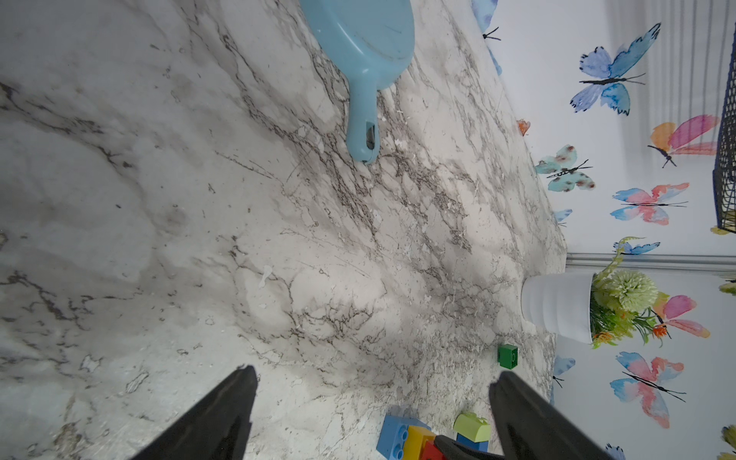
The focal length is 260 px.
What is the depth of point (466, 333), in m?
0.390
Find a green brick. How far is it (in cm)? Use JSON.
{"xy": [471, 425], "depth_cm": 35.2}
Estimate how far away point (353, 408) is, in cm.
24.6
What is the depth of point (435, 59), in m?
0.348
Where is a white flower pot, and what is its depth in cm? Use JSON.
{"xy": [556, 296], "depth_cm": 49.3}
